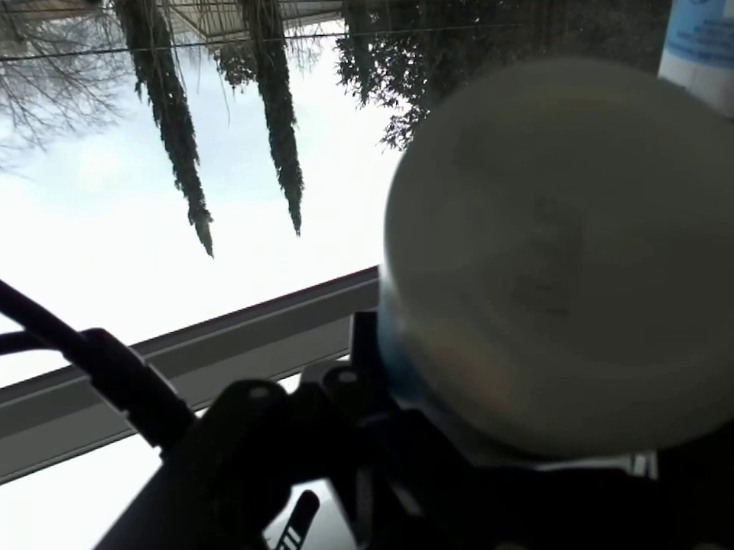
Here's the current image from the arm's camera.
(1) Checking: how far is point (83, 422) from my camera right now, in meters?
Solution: I'd estimate 0.462 m.
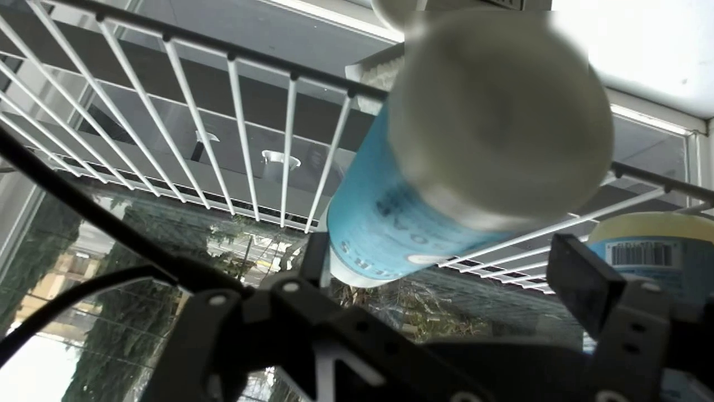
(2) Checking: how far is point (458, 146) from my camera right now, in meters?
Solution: I'd estimate 0.102 m.
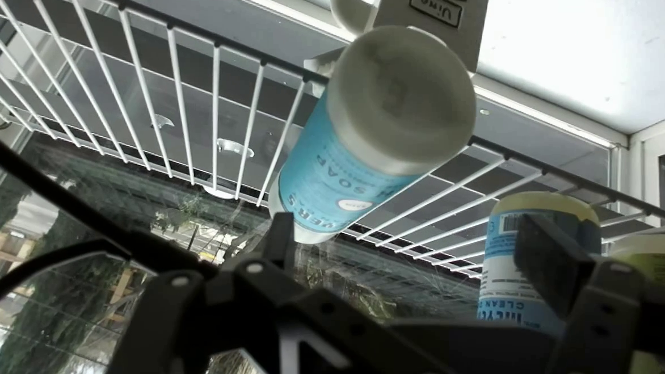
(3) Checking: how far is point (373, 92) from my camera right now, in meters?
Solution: I'd estimate 0.158 m.
